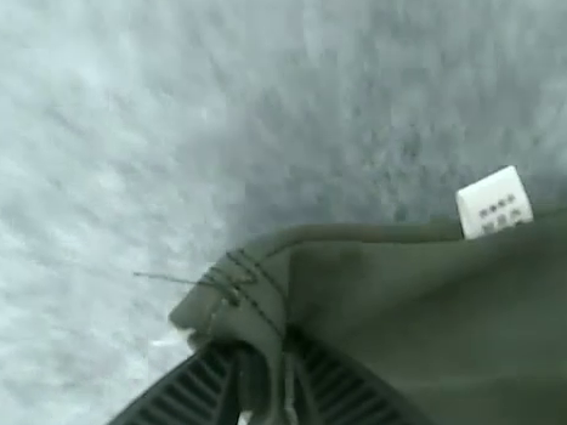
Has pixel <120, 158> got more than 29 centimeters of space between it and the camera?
No.
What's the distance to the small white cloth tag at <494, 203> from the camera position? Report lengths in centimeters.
~13.7 centimeters.
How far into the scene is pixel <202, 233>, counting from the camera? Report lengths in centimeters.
~14.8 centimeters.
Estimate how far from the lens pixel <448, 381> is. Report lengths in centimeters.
~13.4 centimeters.
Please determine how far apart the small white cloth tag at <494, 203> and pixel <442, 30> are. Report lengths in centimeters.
~4.4 centimeters.
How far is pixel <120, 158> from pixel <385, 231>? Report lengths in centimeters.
~7.2 centimeters.
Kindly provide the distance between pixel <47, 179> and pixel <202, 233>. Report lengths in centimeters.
~4.4 centimeters.
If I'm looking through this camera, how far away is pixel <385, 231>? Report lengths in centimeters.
~13.6 centimeters.
